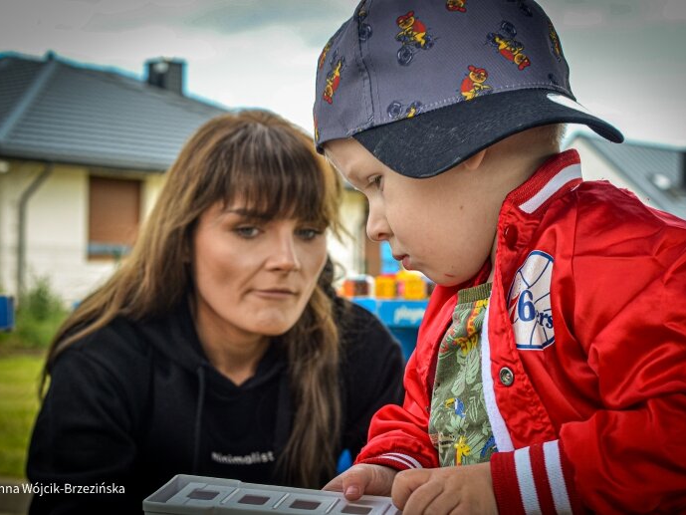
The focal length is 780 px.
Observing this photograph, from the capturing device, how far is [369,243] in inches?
324

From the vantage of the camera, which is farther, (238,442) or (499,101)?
(238,442)

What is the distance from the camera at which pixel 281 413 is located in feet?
5.72

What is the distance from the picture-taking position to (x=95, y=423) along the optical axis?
151 cm

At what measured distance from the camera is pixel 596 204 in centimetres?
84

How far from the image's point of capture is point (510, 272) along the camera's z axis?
86 centimetres

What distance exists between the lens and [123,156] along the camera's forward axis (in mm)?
10535

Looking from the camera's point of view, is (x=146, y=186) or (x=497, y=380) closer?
(x=497, y=380)

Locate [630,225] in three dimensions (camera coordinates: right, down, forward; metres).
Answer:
(0.30, -0.03, 0.81)

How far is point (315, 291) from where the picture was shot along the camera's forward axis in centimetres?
193

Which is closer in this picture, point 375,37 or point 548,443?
point 548,443

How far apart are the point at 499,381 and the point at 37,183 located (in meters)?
9.95

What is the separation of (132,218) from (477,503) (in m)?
9.92

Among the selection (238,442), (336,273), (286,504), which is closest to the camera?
(286,504)

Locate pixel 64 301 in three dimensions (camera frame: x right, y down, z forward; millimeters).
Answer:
(-3345, 526, 9420)

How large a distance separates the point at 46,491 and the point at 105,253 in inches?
360

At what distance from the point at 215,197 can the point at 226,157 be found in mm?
91

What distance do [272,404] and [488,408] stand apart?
101 cm

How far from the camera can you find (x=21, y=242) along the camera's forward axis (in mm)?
9486

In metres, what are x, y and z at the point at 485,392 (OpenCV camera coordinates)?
(0.15, 0.15, 0.85)

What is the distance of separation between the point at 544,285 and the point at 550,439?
0.16m

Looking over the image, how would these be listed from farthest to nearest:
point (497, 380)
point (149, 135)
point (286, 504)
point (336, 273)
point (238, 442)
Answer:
point (149, 135), point (336, 273), point (238, 442), point (497, 380), point (286, 504)

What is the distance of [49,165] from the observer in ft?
32.2
